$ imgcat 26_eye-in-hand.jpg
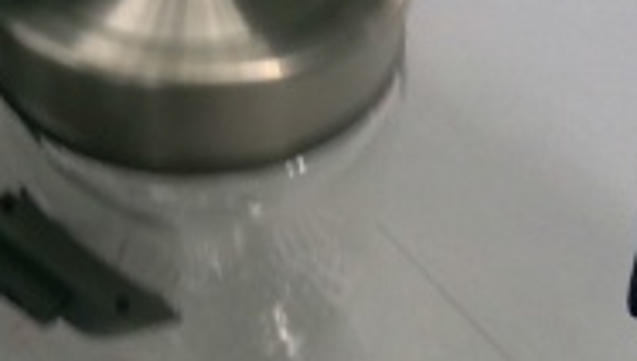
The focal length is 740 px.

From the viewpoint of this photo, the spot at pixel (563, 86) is 0.291 m away.
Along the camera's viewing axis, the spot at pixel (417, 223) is 0.254 m out.
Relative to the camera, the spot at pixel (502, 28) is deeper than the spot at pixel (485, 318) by 0.071 m.
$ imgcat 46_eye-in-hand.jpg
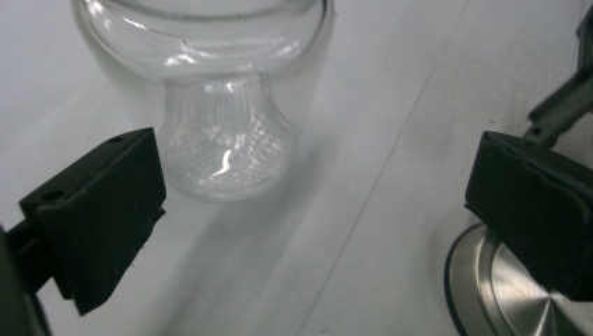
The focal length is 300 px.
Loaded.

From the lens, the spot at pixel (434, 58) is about 0.213 m away.
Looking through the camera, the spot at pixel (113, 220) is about 0.066 m away.
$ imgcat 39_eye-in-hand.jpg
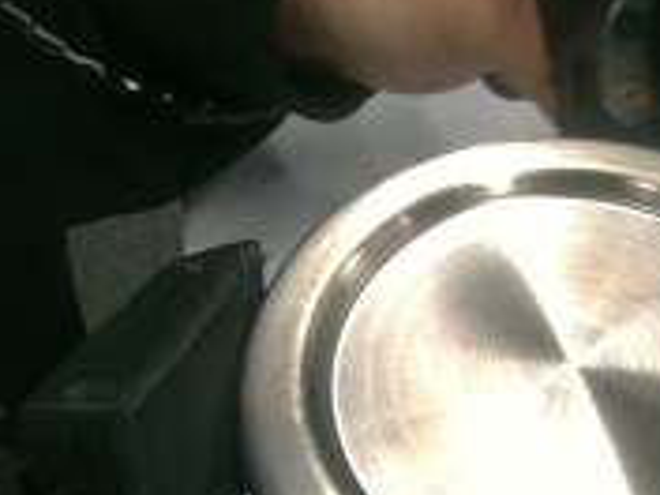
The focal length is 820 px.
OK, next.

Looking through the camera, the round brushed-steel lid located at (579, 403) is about 0.074 m away.
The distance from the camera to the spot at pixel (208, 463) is 0.078 m.
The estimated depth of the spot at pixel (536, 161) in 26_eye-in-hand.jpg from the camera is 0.271 m.
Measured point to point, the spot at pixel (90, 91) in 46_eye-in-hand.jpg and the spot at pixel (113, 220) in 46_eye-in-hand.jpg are 0.128 m apart.
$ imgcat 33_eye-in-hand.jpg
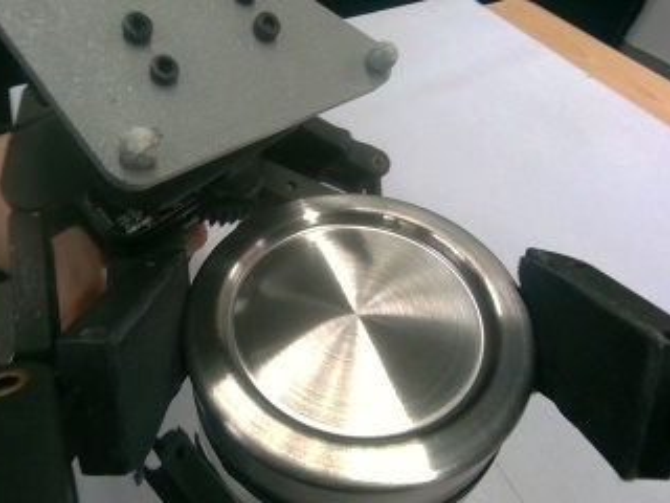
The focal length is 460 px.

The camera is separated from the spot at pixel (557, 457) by 0.223 m.
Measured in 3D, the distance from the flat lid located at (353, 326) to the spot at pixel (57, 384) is 0.047 m.
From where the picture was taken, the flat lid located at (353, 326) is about 0.082 m away.
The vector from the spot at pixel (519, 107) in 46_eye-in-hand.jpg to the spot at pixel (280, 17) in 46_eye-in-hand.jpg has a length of 0.172 m.
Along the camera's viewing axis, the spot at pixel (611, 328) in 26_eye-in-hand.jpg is 0.237 m out.
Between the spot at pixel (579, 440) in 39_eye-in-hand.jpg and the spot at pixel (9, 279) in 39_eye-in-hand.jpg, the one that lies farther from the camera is the spot at pixel (9, 279) in 39_eye-in-hand.jpg.
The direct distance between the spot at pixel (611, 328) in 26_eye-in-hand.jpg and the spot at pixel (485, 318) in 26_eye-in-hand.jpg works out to 0.036 m.
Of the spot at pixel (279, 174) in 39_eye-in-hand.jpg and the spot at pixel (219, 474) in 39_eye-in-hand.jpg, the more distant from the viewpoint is the spot at pixel (279, 174) in 39_eye-in-hand.jpg.
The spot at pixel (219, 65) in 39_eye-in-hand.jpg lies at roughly 0.251 m from the camera.
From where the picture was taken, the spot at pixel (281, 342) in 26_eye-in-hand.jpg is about 0.228 m away.
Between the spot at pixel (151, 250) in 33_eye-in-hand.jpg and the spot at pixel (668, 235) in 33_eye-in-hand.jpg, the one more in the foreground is the spot at pixel (151, 250) in 33_eye-in-hand.jpg.
